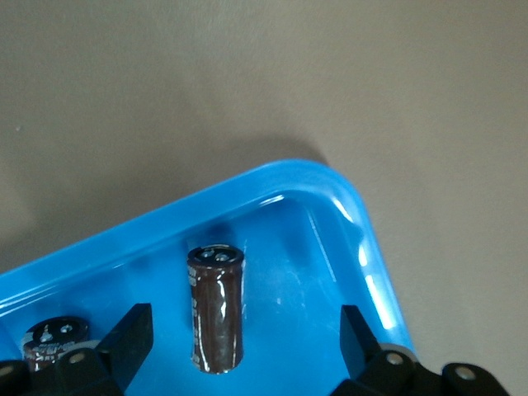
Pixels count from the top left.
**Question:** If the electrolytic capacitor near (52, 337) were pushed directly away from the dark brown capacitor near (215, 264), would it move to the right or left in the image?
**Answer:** left

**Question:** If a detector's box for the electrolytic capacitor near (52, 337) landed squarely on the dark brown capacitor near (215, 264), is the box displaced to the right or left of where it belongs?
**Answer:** right

